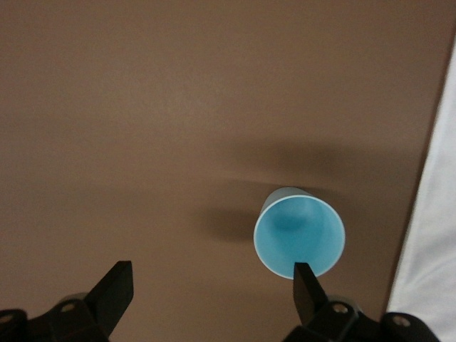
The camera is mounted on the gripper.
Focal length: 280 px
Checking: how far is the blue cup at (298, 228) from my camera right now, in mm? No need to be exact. 316 mm
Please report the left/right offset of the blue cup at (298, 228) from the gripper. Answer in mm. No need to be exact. 88 mm right
